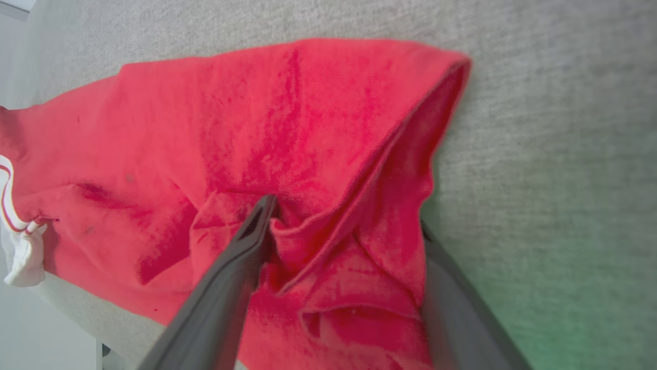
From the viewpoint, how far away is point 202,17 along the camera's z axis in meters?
0.125

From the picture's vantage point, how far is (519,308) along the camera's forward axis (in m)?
0.075

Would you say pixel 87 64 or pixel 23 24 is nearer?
pixel 87 64

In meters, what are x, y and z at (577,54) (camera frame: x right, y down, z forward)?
(0.060, -0.032, 0.065)

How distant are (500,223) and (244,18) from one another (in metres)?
0.121

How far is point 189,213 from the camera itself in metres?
0.142

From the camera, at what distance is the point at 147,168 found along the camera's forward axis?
0.153 m

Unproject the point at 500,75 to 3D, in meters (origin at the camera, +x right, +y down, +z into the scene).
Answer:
(0.046, -0.029, 0.074)

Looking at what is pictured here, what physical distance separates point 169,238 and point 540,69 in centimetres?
16.6

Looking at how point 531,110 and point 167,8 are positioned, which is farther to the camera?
point 167,8

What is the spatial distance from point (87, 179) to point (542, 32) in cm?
25.4

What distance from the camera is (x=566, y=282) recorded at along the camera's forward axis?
0.225 ft

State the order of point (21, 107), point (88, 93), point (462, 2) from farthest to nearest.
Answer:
point (21, 107)
point (88, 93)
point (462, 2)

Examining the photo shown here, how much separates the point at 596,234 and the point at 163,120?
0.562 feet

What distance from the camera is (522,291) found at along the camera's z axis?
0.075m

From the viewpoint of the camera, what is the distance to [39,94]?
9.52 inches

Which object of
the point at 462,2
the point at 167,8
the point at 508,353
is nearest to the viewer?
the point at 508,353

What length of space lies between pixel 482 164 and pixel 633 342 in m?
0.055

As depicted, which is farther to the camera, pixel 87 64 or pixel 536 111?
pixel 87 64

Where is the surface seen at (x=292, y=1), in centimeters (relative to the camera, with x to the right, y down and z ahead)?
(-1.4, -6.8, 10.3)

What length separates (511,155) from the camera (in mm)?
73

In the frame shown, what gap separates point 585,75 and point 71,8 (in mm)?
313

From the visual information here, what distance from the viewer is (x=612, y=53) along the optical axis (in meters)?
0.061
